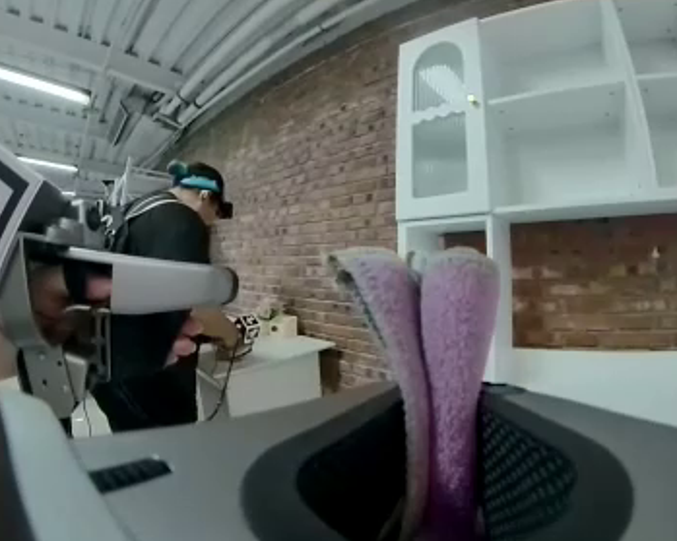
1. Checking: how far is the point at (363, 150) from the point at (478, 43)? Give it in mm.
about 789 millimetres
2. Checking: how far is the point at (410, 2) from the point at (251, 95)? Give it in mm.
about 1503 millimetres
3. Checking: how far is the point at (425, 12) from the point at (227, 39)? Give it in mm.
about 1358 millimetres
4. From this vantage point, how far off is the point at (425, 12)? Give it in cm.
about 112.7 centimetres
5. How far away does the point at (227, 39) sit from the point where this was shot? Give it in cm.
about 171.2 centimetres
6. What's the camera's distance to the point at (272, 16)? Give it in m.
about 1.461 metres
